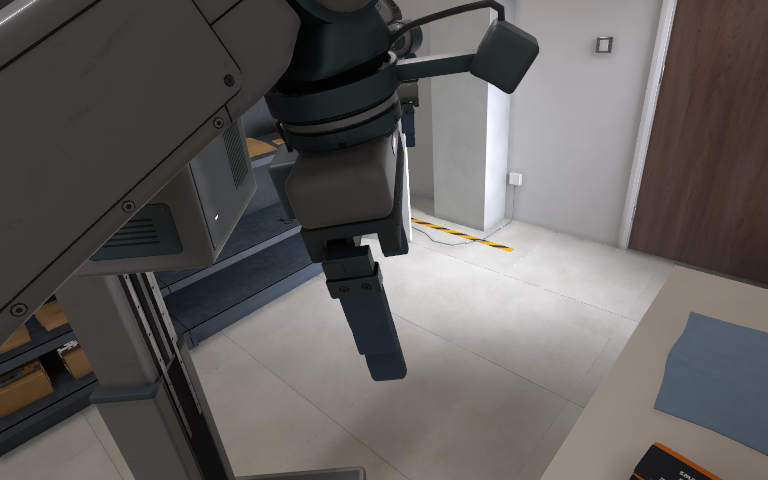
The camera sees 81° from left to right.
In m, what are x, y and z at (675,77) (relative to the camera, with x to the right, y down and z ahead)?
(1.501, -0.837, 2.303)

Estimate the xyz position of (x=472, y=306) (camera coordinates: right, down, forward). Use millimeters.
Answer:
(481, 362, 2432)

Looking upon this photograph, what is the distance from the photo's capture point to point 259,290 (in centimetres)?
249.5

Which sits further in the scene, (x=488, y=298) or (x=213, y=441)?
(x=488, y=298)

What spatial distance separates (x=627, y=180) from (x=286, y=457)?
237.1 cm

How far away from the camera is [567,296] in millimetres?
2444

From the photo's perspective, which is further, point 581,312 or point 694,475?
point 581,312

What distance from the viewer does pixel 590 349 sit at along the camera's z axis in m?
2.075

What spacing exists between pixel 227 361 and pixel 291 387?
0.402 metres

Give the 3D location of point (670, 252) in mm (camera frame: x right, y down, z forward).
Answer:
(1701, 74, 2655)

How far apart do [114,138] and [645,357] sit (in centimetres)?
89.5

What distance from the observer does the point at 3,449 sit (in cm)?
180.1

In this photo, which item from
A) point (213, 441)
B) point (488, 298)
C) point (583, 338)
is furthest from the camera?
point (488, 298)

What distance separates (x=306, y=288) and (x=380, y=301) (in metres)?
2.555

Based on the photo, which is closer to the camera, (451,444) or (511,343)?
(451,444)

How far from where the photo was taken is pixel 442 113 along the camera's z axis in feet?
9.932

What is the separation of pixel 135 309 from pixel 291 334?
162.9 centimetres

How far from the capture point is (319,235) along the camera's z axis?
0.713 feet

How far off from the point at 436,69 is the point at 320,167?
72 millimetres

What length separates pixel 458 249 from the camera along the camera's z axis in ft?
9.819

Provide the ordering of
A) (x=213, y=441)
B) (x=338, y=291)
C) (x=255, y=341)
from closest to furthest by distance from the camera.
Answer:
(x=338, y=291), (x=213, y=441), (x=255, y=341)

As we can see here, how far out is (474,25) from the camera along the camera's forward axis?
8.621 feet

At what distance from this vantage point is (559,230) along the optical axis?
3093mm
